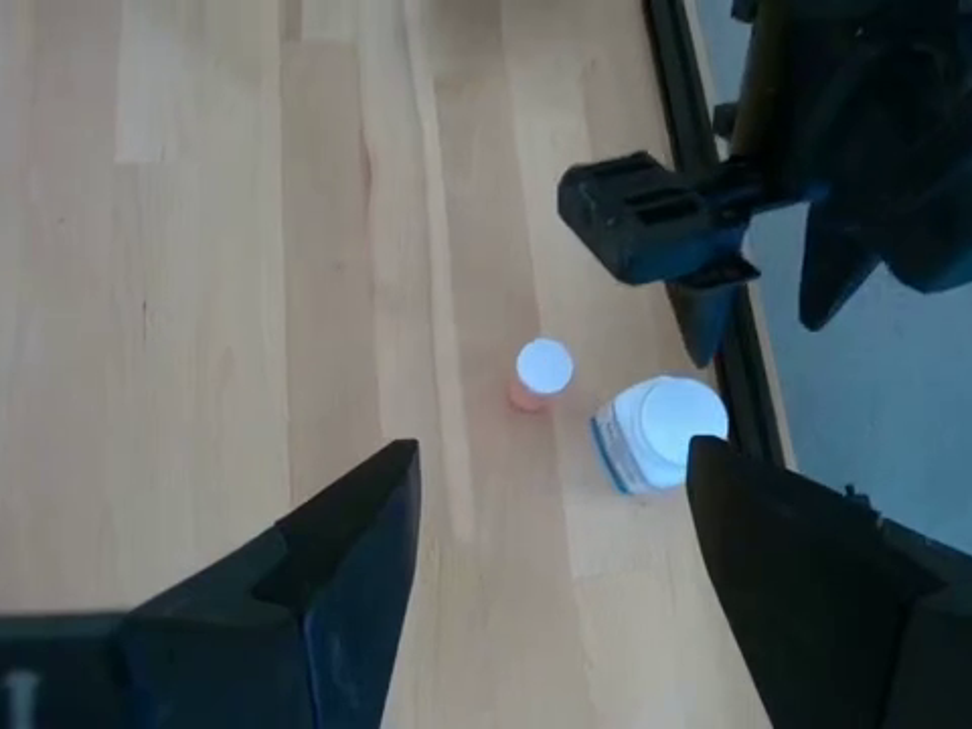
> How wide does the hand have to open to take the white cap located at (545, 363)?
2.6 cm
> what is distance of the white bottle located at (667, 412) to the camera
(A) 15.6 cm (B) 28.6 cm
B
